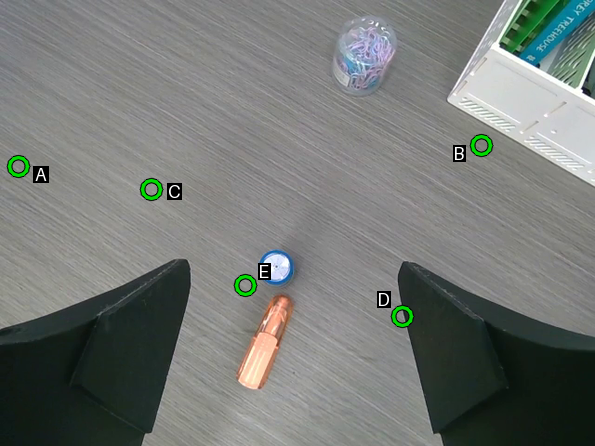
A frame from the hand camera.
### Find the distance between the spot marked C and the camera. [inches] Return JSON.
{"estimate_in": 14.3}

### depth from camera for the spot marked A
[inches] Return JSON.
{"estimate_in": 14.2}

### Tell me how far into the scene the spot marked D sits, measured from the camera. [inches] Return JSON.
{"estimate_in": 13.8}

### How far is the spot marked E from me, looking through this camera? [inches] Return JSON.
{"estimate_in": 13.8}

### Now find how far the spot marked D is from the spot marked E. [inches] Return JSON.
{"estimate_in": 6.0}

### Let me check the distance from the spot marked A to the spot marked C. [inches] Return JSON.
{"estimate_in": 5.3}

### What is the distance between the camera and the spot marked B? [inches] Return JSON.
{"estimate_in": 15.4}

